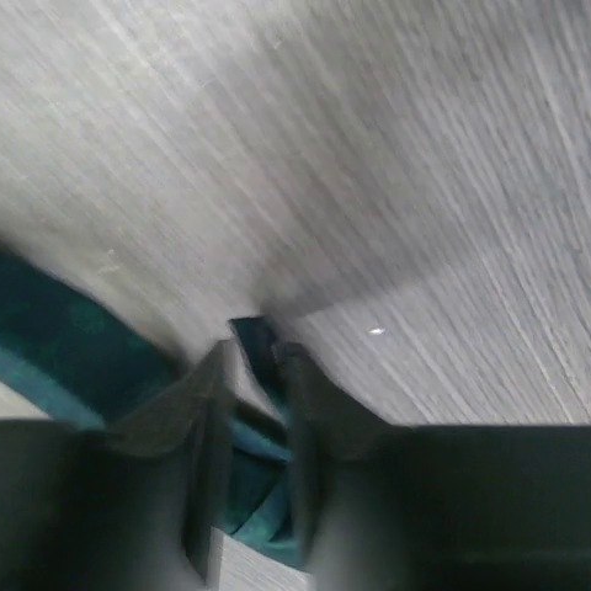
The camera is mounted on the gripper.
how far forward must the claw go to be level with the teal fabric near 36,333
0.007 metres along the approach axis.

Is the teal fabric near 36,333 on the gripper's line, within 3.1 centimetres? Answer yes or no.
no

